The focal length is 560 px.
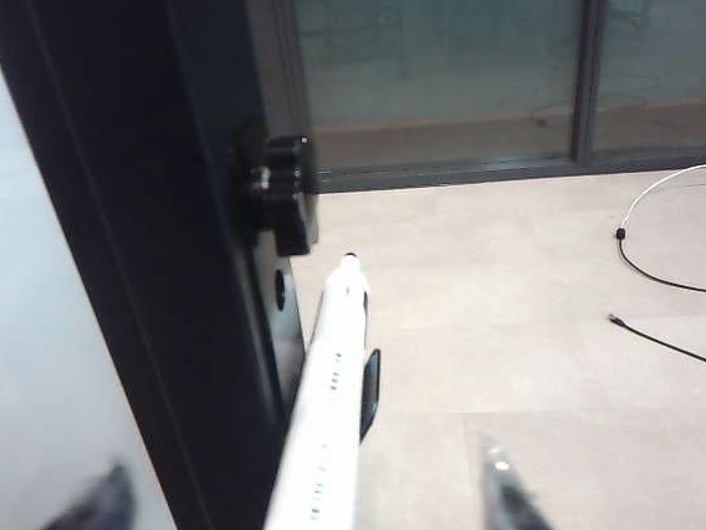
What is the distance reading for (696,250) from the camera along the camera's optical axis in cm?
169.1

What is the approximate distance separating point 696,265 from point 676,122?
721 mm

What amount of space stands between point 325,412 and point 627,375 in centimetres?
133.8

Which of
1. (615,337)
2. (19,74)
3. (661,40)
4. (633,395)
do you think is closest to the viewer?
(19,74)

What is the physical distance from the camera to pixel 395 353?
56.14 inches

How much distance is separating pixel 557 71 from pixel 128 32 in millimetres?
2188

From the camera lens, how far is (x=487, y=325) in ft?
4.88

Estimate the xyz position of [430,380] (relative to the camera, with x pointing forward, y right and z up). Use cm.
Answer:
(133.4, 18.3, -27.0)

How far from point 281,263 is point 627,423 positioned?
4.058 ft

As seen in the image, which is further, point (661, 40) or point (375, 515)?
point (661, 40)

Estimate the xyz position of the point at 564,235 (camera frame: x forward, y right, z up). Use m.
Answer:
(1.849, 0.695, 0.096)

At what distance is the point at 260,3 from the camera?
1895mm

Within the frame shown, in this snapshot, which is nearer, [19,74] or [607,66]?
[19,74]

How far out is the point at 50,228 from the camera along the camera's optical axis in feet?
0.35

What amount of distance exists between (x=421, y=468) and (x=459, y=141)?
4.596 ft

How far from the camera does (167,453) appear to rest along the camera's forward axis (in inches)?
5.07

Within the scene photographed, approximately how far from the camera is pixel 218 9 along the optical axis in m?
0.09

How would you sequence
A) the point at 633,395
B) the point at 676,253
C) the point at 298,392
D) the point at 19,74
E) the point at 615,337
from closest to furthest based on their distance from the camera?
1. the point at 19,74
2. the point at 298,392
3. the point at 633,395
4. the point at 615,337
5. the point at 676,253

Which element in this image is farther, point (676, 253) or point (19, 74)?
point (676, 253)

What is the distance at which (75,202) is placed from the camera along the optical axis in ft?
0.32

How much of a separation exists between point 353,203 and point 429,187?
0.32 m

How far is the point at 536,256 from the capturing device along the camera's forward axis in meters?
1.75

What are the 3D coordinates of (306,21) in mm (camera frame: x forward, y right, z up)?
(1975, -163, 853)
